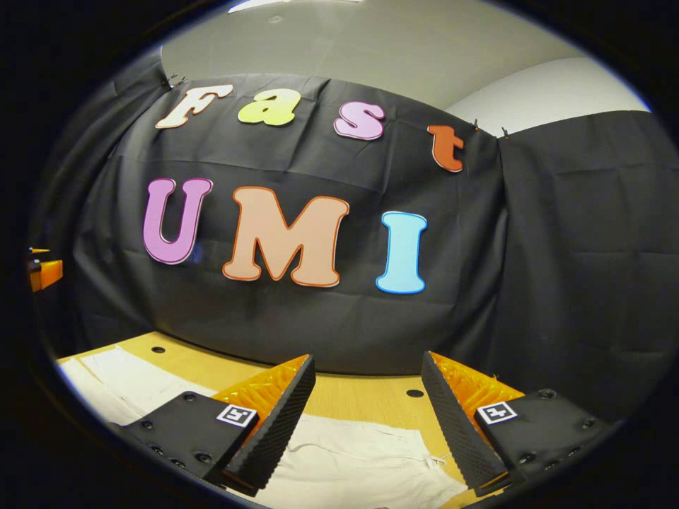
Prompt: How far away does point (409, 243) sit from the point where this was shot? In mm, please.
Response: 758 millimetres

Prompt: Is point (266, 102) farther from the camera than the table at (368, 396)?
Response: Yes

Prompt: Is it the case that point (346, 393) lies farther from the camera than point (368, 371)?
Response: No

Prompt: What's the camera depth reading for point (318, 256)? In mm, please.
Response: 686 millimetres

